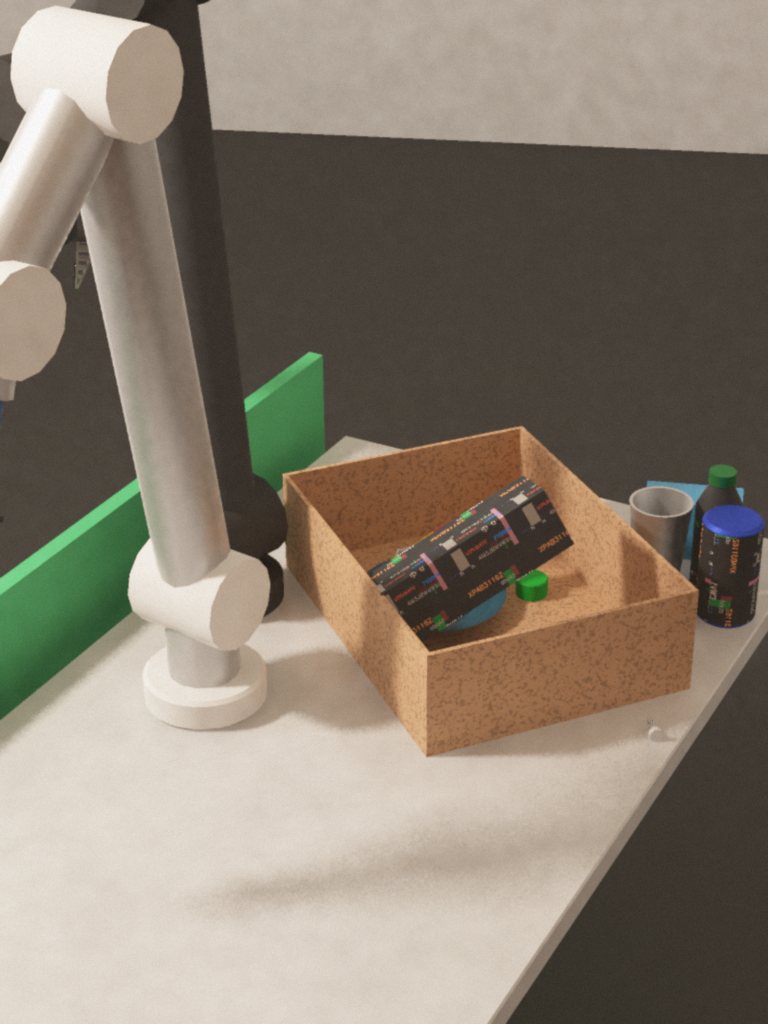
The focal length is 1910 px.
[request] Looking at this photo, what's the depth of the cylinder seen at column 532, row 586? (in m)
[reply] 2.12 m
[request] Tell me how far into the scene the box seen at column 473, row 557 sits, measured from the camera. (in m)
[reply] 1.94 m
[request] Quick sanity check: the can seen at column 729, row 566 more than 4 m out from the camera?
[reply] no
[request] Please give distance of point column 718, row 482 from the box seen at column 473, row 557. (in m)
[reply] 0.33 m
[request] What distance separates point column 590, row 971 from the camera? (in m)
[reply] 2.54 m
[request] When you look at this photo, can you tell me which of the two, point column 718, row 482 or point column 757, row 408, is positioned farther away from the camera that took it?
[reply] point column 757, row 408
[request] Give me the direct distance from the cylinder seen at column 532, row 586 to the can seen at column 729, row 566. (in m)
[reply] 0.22 m
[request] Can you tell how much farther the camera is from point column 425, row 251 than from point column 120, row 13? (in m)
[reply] 2.96 m
